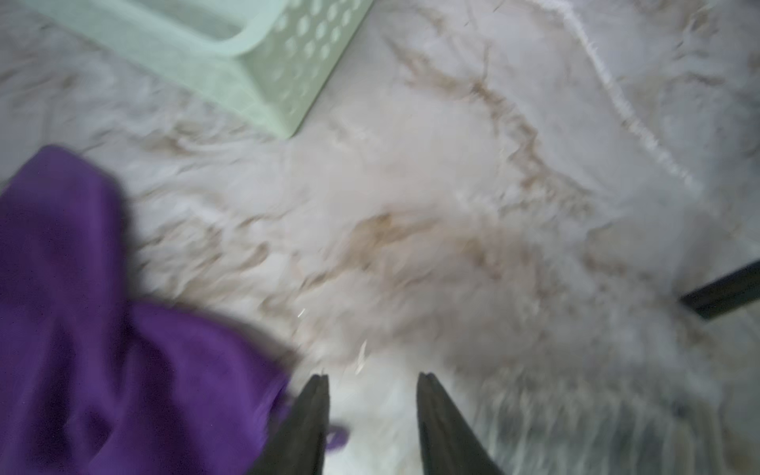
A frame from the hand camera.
**tool tip to the cloth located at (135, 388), in tool frame
(Unit: m) Return JSON. Positive means right and up and forward.**
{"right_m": -0.141, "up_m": -0.057, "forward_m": 0.039}

